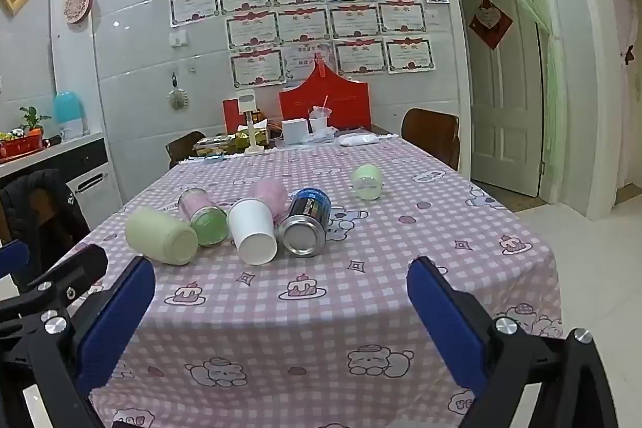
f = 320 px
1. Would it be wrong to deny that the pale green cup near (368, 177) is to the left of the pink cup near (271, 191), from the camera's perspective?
No
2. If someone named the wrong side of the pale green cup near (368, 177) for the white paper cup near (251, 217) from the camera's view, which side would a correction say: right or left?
Left
